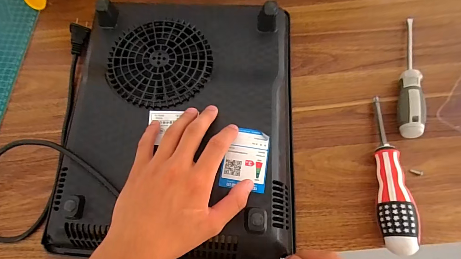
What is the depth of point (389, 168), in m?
0.292
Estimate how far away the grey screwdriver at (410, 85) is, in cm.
35.0
